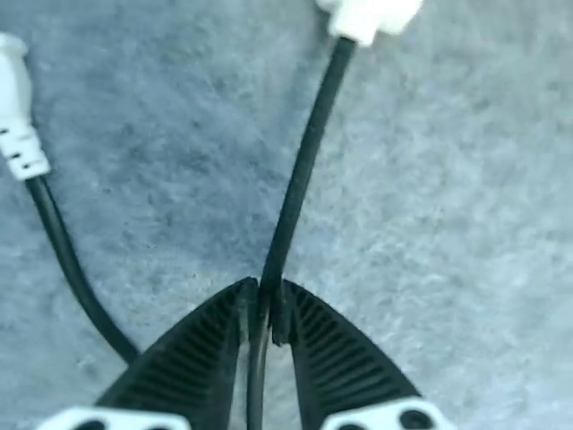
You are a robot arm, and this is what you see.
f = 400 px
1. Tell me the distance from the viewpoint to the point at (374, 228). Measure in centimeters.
13.2 centimeters
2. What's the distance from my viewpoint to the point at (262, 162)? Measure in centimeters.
12.9 centimeters
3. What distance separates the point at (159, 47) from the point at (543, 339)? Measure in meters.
0.157 meters
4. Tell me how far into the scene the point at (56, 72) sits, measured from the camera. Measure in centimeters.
12.4 centimeters
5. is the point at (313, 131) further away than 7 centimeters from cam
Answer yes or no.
yes
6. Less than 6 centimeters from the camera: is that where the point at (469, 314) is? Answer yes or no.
no
